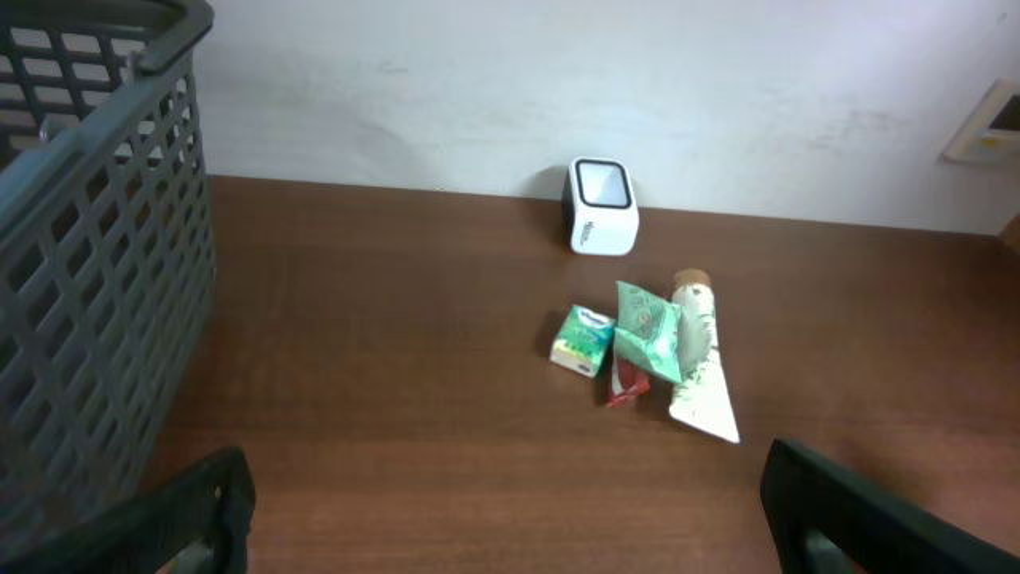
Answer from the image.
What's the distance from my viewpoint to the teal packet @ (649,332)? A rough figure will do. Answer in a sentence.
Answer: The distance from the camera to the teal packet @ (649,332) comes out to 52 centimetres.
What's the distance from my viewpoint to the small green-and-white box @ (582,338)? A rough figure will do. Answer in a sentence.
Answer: The distance from the camera to the small green-and-white box @ (582,338) comes out to 55 centimetres.
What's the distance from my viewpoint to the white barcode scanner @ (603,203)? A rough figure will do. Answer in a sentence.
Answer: The distance from the camera to the white barcode scanner @ (603,203) comes out to 70 centimetres.
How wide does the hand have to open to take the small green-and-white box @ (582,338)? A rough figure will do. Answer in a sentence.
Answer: To grasp the small green-and-white box @ (582,338), the gripper must open about 5 centimetres.
